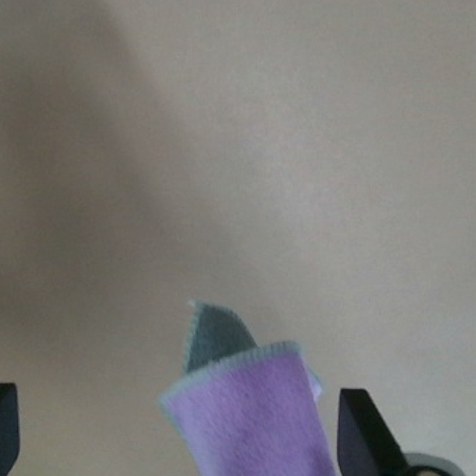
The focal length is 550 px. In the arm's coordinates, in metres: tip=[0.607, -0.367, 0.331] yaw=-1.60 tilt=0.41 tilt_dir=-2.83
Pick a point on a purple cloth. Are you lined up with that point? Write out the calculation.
Purple cloth: pixel (245, 416)
Spot straight below the gripper: (142, 107)
Offset right in the image ~ 0.027 m
Offset up in the image ~ -0.043 m
Image right, in the arm's axes = (cos(yaw), sin(yaw)) = (cos(-1.60), sin(-1.60)) = (-0.029, -1.000)
Image up, in the arm's axes = (-sin(yaw), cos(yaw)) = (1.000, -0.029)
Move = offset right * image right + offset up * image up = 0.027 * (-0.029, -1.000) + (-0.043) * (1.000, -0.029) = (-0.044, -0.026) m
New position = tip + move = (0.607, -0.367) + (-0.044, -0.026) = (0.563, -0.393) m
Length of the move = sqrt((-0.044)**2 + (-0.026)**2) = 0.051 m
Lined up (within 0.02 m)? 0.051 >= 0.02, so no
